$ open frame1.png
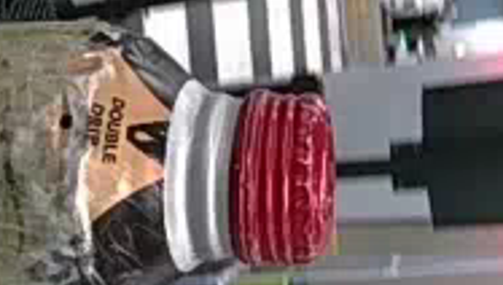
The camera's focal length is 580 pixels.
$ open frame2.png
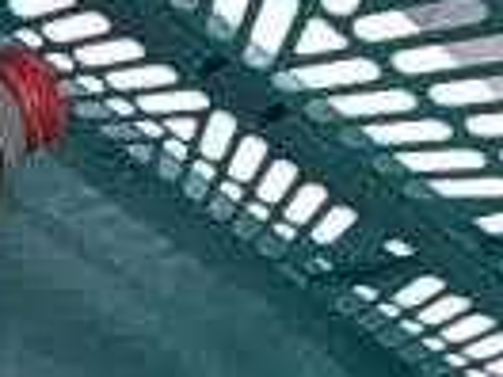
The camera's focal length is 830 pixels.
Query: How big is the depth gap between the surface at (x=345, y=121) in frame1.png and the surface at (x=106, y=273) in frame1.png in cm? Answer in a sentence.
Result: Measured from the camera, the surface at (x=345, y=121) in frame1.png sits behind the surface at (x=106, y=273) in frame1.png by 200.3cm.
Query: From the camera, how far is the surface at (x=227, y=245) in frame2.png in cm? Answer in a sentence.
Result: The estimated depth of the surface at (x=227, y=245) in frame2.png from the camera is 36.0cm.
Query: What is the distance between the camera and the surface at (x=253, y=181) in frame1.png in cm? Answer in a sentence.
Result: By my estimate, the surface at (x=253, y=181) in frame1.png is 12.0cm from the camera.
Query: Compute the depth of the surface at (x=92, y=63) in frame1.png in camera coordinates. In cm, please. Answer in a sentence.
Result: Along the camera's viewing axis, the surface at (x=92, y=63) in frame1.png is 12.2cm out.
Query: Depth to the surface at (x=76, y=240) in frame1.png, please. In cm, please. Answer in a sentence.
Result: From where the picture was taken, the surface at (x=76, y=240) in frame1.png is about 11.7cm away.
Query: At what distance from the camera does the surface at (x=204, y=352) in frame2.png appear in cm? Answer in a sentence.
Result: The range from the camera to the surface at (x=204, y=352) in frame2.png is 34.5cm.
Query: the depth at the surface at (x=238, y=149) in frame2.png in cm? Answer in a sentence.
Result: From the lens, the surface at (x=238, y=149) in frame2.png is about 28.9cm away.
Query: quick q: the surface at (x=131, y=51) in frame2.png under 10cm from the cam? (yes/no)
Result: no
